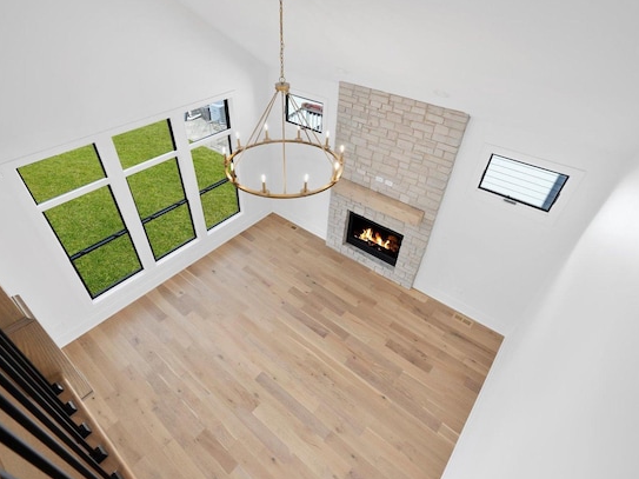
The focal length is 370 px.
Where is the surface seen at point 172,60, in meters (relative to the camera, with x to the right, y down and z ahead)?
(-1.72, -2.08, 4.14)

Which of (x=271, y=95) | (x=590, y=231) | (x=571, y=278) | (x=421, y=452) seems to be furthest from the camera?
(x=271, y=95)

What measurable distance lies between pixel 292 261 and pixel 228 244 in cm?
116

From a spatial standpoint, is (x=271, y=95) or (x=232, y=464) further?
(x=271, y=95)

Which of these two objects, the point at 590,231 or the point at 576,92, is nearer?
the point at 576,92

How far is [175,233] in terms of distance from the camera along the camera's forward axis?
689cm

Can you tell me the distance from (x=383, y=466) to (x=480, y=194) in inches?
121

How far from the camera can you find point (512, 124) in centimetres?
373

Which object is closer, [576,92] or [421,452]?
[576,92]

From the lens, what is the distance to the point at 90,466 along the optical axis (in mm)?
1018

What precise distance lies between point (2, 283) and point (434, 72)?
4628 mm

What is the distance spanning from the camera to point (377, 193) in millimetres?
5193

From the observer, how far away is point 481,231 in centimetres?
451

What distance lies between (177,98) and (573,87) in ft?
13.0

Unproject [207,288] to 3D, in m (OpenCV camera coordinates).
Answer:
(-1.66, 0.73, 5.33)

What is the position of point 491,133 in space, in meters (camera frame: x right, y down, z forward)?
(1.79, -1.11, 3.95)

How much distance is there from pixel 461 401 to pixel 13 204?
16.8ft

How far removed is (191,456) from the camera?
3600 millimetres

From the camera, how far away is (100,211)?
723 cm

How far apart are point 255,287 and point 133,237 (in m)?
1.83

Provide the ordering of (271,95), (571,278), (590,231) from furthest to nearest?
(271,95) > (590,231) > (571,278)

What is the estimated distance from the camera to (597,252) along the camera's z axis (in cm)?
229

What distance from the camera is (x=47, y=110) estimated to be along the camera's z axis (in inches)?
131
